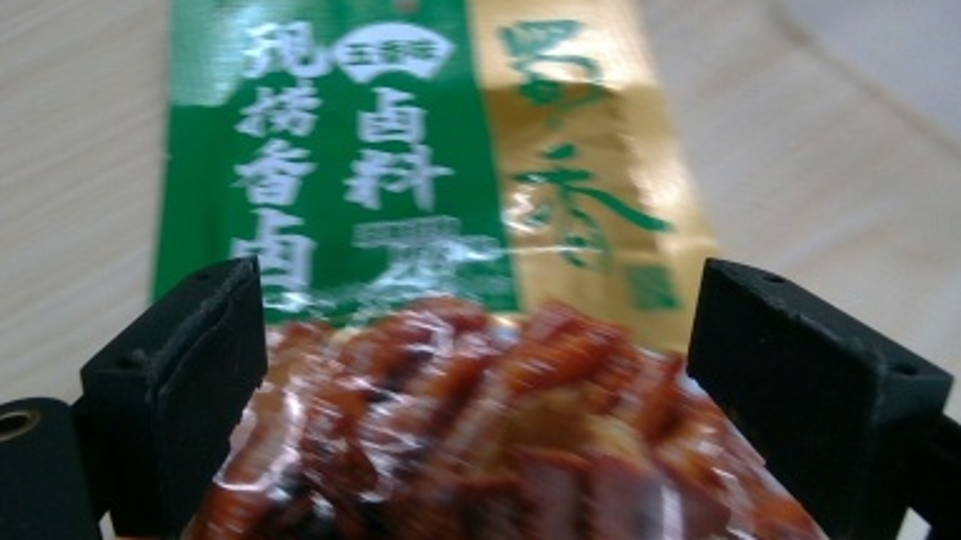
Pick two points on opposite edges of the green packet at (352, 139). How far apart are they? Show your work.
Actual size: about 16.5 cm
Edge pixels: (167, 128), (682, 160)
Size in pixels = sqrt((682 - 167)^2 + (160 - 128)^2) = 516 px
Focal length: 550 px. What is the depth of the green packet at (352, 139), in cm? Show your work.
Depth = focal length * actual size / size in pixels = 550 * 16.5 / 516 = 17.6 cm
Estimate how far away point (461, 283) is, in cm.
14.4
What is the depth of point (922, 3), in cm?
19.5
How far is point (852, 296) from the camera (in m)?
0.149
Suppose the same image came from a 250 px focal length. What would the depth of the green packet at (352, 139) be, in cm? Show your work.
Depth = focal length * actual size / size in pixels = 250 * 16.5 / 516 = 8.0 cm
